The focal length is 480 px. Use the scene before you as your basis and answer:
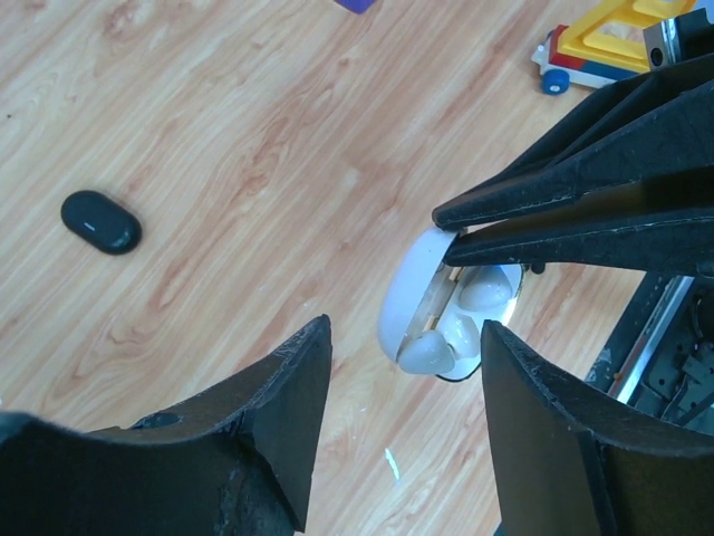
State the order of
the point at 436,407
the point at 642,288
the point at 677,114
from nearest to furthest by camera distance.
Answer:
the point at 677,114 < the point at 436,407 < the point at 642,288

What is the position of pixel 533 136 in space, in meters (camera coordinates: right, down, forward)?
(0.180, -0.134, 0.476)

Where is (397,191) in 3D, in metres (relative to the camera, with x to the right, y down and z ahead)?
(0.040, -0.073, 0.460)

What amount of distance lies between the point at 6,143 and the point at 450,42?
417 millimetres

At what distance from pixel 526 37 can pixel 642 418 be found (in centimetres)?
51.3

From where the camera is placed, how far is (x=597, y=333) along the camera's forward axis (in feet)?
1.469

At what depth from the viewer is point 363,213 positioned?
17.92 inches

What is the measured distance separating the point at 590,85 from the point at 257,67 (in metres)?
0.333

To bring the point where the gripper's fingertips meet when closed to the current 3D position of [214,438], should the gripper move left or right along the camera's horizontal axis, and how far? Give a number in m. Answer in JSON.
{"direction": "left", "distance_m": 0.034}

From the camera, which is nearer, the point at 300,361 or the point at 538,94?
the point at 300,361

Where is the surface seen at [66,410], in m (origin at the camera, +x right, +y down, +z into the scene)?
(-0.236, 0.117, 0.419)

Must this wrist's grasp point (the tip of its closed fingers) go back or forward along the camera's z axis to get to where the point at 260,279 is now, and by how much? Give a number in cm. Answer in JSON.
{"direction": "forward", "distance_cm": 29.4}

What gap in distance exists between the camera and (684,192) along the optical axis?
11.6cm

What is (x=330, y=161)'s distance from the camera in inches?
18.17

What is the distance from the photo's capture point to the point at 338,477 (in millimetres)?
419

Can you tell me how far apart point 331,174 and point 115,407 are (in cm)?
27.2

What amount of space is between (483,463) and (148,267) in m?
0.344

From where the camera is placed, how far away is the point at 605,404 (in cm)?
8.1

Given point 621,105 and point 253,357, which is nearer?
point 621,105

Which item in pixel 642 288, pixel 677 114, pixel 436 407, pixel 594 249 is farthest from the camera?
pixel 642 288

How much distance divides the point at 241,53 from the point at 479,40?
0.238 m

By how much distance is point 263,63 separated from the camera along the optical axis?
473 millimetres

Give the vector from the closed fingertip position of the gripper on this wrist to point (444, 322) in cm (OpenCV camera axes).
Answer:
(1.4, -0.1, 0.7)

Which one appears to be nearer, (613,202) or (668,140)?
(668,140)

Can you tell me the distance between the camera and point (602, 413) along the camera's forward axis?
7.6 cm

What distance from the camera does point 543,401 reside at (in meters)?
0.082

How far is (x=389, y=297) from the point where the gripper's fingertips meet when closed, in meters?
0.012
